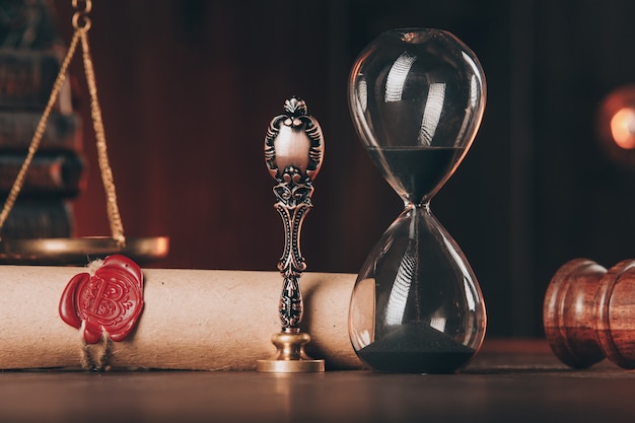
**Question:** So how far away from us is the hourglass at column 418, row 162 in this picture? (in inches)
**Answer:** Roughly 26.4 in from the viewpoint.

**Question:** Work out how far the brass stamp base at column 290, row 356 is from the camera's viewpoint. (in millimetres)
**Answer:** Maybe 693 mm.

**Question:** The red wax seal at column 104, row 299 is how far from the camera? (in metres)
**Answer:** Estimated at 0.693 m.

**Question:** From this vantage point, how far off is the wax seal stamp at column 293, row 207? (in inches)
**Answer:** About 27.4 in from the camera.

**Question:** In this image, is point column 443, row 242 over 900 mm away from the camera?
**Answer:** no

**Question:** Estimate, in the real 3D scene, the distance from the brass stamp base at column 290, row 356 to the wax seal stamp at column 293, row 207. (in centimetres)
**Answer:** Approximately 5.6 cm.

